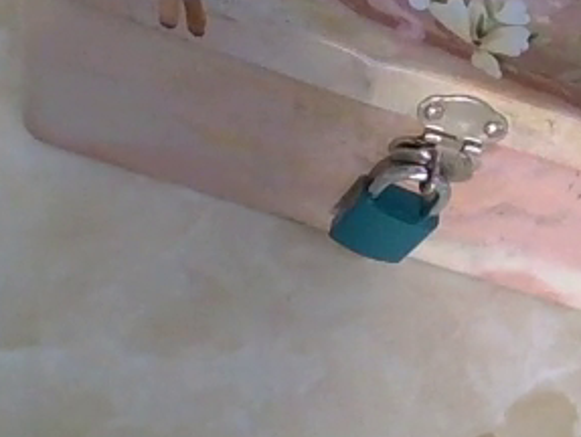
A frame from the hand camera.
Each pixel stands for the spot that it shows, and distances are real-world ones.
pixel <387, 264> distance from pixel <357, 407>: 5.0 centimeters
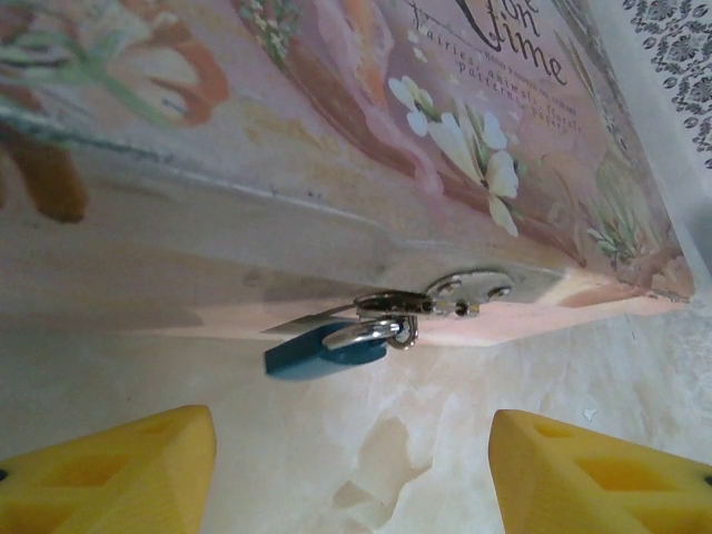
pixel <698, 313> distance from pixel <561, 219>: 47.8 centimeters
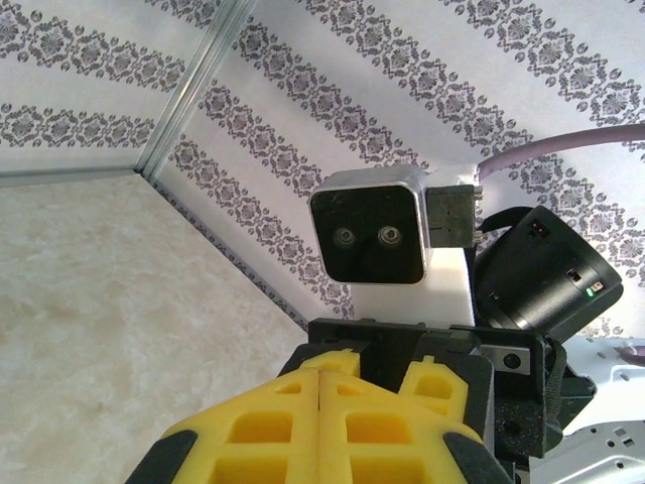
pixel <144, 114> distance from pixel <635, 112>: 82.2 centimeters
